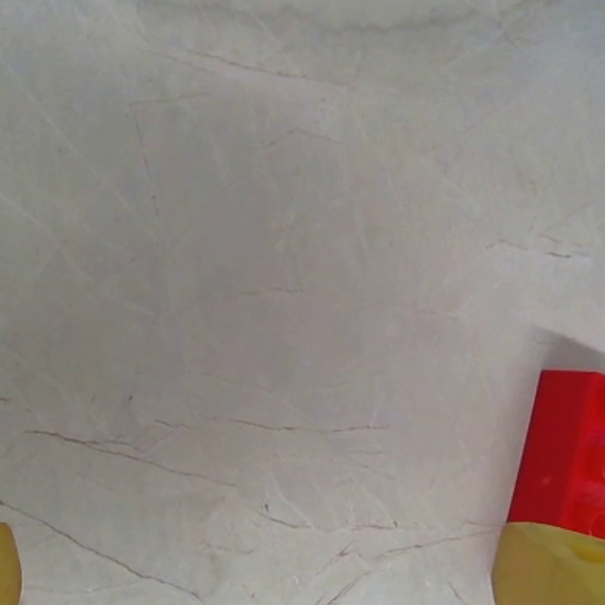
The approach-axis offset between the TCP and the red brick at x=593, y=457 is 2.4 in.
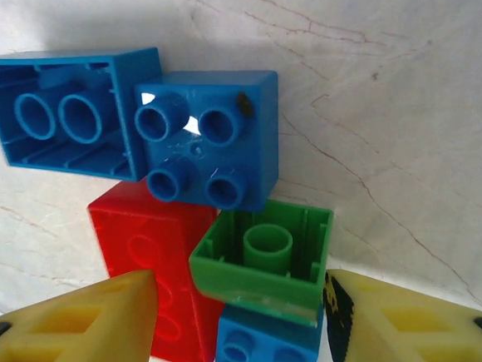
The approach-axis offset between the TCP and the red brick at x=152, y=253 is 0.3 in.
